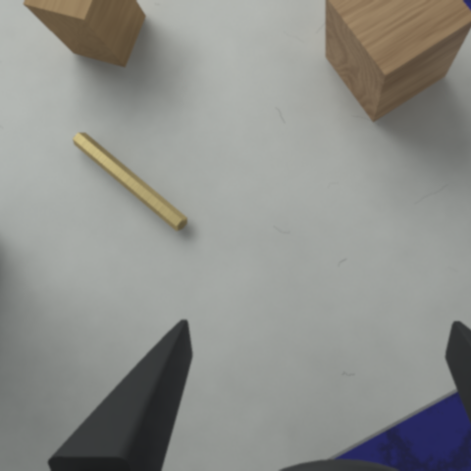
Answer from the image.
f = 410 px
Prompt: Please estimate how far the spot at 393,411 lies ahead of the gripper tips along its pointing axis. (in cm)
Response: 1.2

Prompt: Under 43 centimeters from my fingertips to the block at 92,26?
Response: yes

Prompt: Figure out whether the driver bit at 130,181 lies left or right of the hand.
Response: left

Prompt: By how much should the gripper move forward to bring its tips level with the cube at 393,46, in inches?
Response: 2.7

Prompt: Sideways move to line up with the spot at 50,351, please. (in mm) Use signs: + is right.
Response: -131

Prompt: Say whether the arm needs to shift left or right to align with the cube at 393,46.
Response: right

